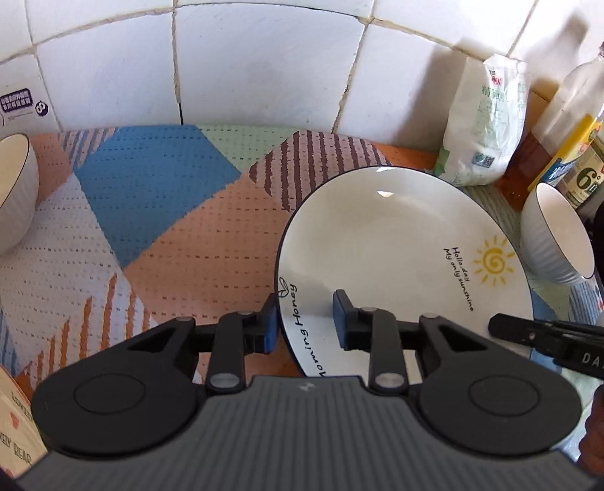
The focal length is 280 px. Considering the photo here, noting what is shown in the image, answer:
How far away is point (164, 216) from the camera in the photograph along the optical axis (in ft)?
0.617

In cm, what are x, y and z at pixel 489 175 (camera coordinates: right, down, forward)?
(18.8, -5.9, 23.9)

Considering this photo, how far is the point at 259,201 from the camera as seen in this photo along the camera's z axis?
0.689ft

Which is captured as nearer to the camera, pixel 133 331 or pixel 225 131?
pixel 133 331

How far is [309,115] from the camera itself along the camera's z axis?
0.822ft

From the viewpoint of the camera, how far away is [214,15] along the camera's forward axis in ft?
0.513

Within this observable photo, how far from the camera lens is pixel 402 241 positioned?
194mm

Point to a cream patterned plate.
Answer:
(14, 434)

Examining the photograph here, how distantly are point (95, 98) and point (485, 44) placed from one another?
37.0 centimetres

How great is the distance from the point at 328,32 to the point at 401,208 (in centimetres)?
15.1

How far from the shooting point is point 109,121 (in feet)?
0.709

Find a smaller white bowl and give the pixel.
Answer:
(14, 188)

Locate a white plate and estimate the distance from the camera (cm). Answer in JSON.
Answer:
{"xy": [396, 249], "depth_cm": 19.1}

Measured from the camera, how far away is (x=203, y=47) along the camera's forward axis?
0.586 feet

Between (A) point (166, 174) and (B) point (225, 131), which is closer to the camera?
(A) point (166, 174)

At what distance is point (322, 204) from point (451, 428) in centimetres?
15.1

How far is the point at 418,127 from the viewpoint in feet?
0.876

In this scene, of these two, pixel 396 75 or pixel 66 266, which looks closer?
pixel 66 266

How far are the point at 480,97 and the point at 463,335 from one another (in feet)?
0.698

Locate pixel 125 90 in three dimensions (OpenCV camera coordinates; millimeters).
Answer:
(-164, -130, 194)

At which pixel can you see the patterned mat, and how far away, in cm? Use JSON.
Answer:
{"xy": [150, 226], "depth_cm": 18.2}
